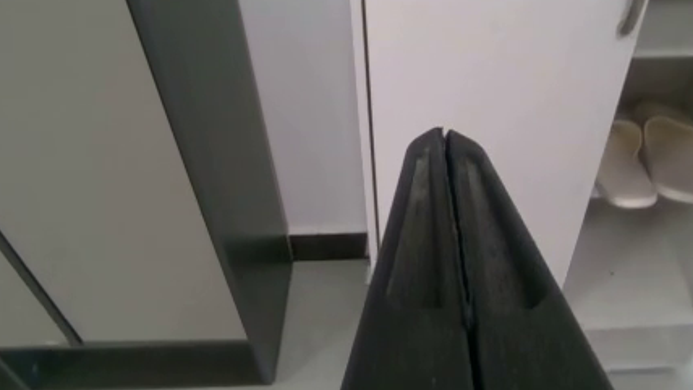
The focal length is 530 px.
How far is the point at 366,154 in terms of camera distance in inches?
20.70

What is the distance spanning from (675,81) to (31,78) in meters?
0.796

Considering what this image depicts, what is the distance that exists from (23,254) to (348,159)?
441mm

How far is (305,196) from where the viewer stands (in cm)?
90.7

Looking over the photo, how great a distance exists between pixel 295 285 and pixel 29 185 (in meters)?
0.488

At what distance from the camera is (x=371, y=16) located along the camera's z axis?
0.432 meters

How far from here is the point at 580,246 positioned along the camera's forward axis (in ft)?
2.606

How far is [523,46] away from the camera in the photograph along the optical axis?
1.442 feet

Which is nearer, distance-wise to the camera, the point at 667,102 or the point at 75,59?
the point at 75,59

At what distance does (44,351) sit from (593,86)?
0.790 metres

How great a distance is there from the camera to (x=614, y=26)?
422 millimetres

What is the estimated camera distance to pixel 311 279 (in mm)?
972

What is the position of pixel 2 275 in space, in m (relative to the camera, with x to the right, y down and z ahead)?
(-0.404, 0.095, 0.675)

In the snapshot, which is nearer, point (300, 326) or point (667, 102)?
point (667, 102)

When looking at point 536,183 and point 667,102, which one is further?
point 667,102

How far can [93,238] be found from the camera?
2.058 feet

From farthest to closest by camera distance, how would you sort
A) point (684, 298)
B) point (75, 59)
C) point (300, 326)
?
1. point (300, 326)
2. point (684, 298)
3. point (75, 59)

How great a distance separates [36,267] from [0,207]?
0.314 feet

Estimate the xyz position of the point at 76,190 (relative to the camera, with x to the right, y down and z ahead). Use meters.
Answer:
(-0.276, -0.006, 0.579)

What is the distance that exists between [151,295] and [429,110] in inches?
16.95

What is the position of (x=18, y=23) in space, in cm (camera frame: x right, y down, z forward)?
(-26.8, -14.2, 45.8)

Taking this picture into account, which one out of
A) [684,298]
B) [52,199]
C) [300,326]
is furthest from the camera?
[300,326]

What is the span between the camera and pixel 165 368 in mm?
835
